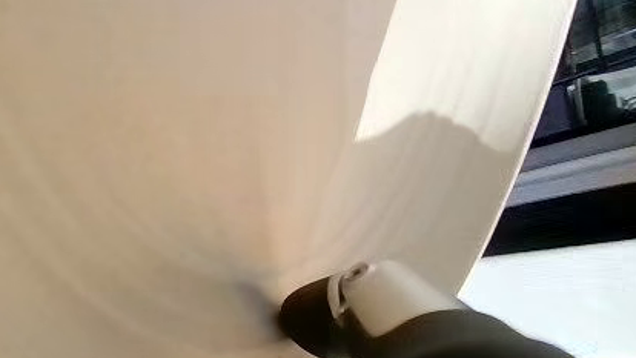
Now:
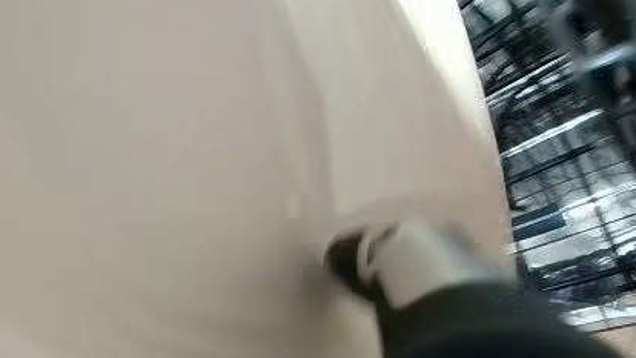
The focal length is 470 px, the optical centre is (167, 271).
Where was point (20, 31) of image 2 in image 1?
out of view
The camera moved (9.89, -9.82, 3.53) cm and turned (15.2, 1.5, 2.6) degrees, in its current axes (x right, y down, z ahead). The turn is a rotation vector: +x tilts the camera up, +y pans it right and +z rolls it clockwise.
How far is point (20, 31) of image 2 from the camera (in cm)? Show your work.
Match in image 1: out of view, so can't triangulate
Estimated depth ≈ 8.2 cm
